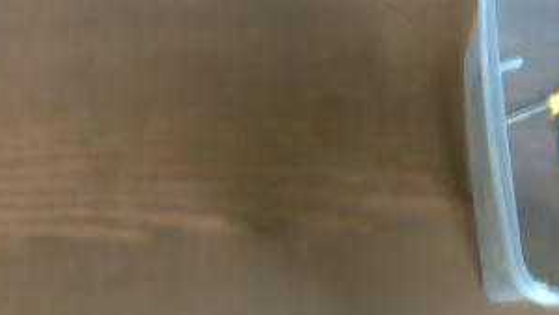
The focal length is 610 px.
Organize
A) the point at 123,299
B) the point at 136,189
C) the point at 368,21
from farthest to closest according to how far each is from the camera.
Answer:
the point at 368,21 → the point at 136,189 → the point at 123,299

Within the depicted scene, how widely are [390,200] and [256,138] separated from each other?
0.304 ft

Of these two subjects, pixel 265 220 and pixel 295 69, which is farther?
pixel 295 69

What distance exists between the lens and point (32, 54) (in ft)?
1.38

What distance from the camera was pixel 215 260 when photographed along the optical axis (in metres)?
0.36

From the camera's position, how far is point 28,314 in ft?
1.18

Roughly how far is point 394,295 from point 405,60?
153mm

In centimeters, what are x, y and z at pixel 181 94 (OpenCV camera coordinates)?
(-6.3, -4.0, 40.2)

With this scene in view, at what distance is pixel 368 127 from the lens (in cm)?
38.4

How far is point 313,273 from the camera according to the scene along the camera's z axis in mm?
354

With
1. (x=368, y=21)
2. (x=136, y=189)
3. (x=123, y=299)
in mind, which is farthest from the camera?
(x=368, y=21)

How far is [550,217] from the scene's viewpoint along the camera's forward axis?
351 mm

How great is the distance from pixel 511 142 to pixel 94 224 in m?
0.26

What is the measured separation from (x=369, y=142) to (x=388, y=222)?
53 mm

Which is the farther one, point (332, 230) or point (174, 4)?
point (174, 4)

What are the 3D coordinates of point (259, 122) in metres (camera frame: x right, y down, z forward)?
(-0.012, -0.022, 0.391)

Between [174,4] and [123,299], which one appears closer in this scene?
[123,299]

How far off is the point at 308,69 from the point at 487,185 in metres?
0.14

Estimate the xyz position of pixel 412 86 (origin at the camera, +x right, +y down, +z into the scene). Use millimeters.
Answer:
(86, -45, 391)

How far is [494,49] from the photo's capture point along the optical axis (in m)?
0.29

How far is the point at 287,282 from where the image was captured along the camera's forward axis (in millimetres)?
354

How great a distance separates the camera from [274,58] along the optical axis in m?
0.41

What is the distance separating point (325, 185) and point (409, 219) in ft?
0.18
